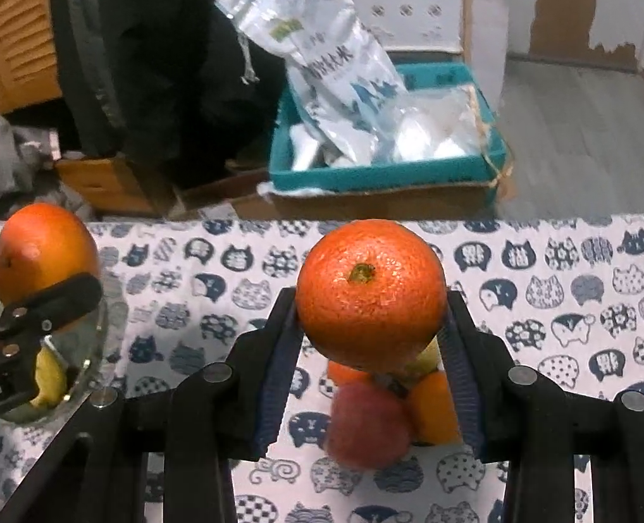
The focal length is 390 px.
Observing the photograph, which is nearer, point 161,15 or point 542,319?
point 542,319

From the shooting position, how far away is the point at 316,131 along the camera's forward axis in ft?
2.002

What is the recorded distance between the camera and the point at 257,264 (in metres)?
0.430

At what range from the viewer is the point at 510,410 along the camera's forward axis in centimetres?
6.8

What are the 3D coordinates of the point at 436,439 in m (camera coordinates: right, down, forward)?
(0.084, 0.143, 0.276)

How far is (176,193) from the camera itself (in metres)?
1.045

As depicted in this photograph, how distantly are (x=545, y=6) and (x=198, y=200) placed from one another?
4.790 ft

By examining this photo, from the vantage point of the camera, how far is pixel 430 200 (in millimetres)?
567

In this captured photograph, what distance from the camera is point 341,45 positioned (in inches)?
22.49

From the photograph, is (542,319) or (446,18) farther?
(446,18)

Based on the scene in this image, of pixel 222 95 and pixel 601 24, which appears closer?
pixel 222 95

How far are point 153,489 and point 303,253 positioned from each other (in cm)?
29.0

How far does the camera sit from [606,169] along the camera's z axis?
2.957 feet

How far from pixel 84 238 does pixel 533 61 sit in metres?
1.736

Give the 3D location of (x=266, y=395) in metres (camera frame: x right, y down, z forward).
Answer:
(-0.012, 0.028, 0.078)

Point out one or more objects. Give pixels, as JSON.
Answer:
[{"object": "yellow fruit", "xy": [48, 379]}]

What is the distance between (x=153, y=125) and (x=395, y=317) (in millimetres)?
663

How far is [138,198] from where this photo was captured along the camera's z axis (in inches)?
38.18
